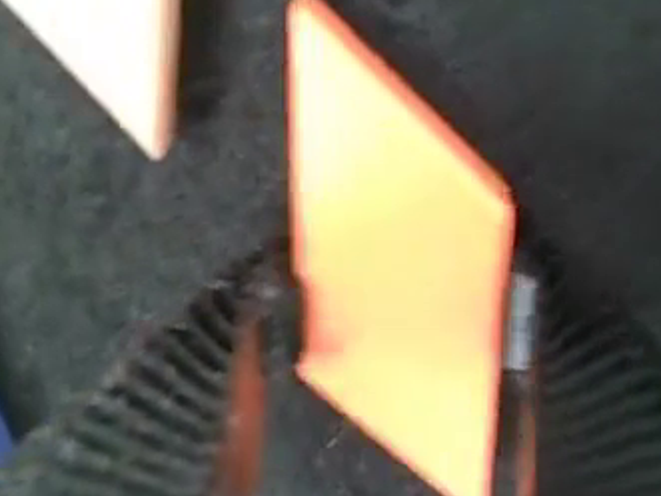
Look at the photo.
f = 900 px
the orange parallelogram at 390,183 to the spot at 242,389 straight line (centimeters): 2.9
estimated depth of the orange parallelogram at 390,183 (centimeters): 10.6
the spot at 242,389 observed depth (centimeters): 10.5
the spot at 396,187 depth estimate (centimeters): 10.6
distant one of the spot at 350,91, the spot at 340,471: spot at 340,471
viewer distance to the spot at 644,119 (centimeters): 10.7
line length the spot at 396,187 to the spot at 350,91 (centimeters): 1.3
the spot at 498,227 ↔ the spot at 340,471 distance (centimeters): 5.2
